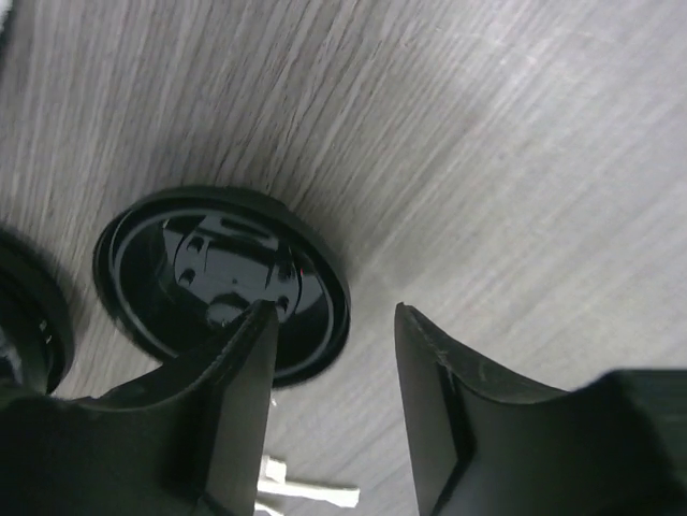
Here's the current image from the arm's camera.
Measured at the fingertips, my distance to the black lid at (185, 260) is 5.9cm.
